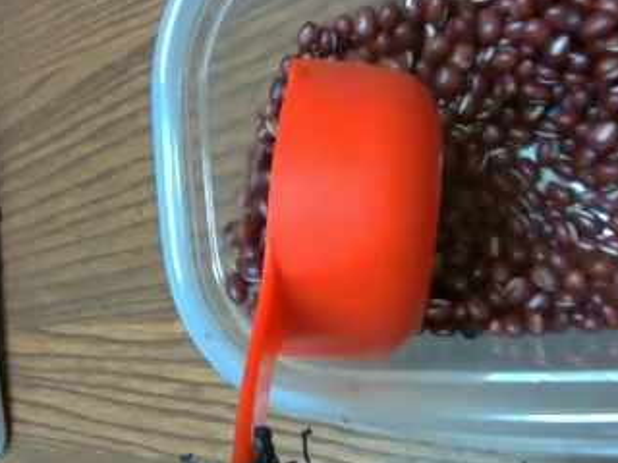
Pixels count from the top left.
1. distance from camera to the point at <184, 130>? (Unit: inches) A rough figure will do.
6 inches
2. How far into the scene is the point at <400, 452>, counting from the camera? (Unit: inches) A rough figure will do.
8 inches
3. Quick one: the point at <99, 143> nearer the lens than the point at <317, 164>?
nope
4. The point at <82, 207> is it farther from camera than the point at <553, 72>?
yep
